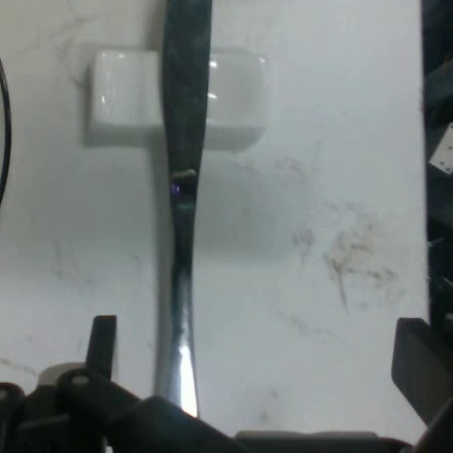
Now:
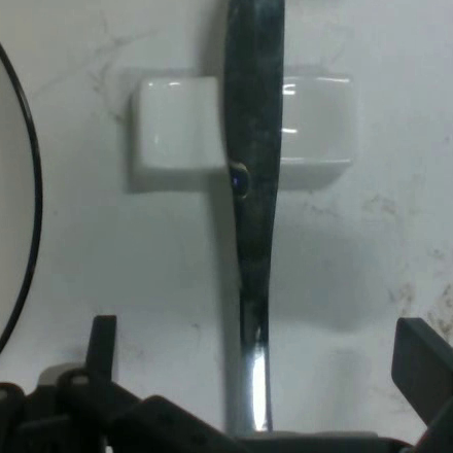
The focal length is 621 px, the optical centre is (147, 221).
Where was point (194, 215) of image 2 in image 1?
[137, 167]
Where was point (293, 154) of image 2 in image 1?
[218, 120]
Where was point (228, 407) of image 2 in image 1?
[159, 325]
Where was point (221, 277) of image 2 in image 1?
[158, 219]
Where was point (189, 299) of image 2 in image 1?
[131, 235]
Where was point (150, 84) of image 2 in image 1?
[104, 56]
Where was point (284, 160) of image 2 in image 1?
[210, 122]
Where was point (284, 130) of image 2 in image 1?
[210, 95]
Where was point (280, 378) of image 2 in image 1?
[203, 303]
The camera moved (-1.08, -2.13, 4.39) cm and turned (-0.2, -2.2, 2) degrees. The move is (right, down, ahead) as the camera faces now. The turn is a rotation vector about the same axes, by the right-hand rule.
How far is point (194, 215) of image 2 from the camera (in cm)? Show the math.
Same point in image 1: (137, 167)
Lens distortion: small
Corrected for the turn = (137, 167) rotated by (0.2, 2.2, -2) degrees = (159, 165)
Disparity in y = 165 - 215 = -50 px
Pixels from centre = 165 - 221 = -56 px
Depth = (focal length * move down - pixels from centre * move ahead) / disparity = (621 * (-2.13) - (-56) * 4.39) / (-50) = (-1322.73 - (-245.84)) / (-50) = -1076.89 / (-50) = 21.5 cm
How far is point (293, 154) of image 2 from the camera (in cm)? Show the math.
Same point in image 1: (218, 120)
Lens distortion: small
Corrected for the turn = (218, 120) rotated by (0.2, 2.2, -2) degrees = (239, 114)
Disparity in x = 239 - 293 = -54 px
Pixels from centre = 239 - 147 = 92 px
Depth = (focal length * move right - pixels from centre * move ahead) / disparity = (621 * (-1.08) - 92 * 4.39) / (-54) = (-670.68 - 403.88) / (-54) = -1074.56 / (-54) = 19.9 cm
